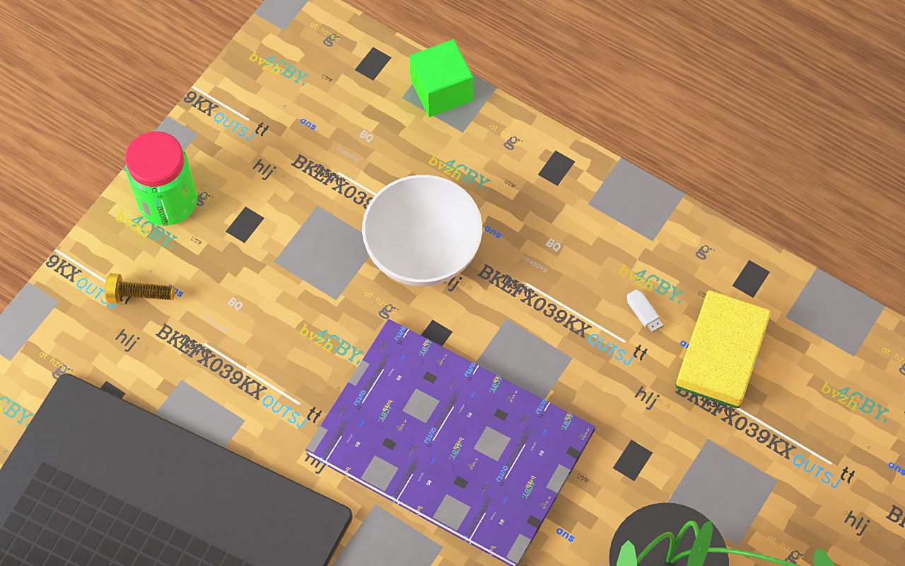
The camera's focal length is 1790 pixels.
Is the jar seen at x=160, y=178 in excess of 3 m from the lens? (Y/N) N.
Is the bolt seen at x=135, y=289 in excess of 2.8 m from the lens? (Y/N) N.
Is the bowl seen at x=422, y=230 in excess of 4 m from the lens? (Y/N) N.
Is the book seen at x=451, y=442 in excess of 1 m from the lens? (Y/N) Y.
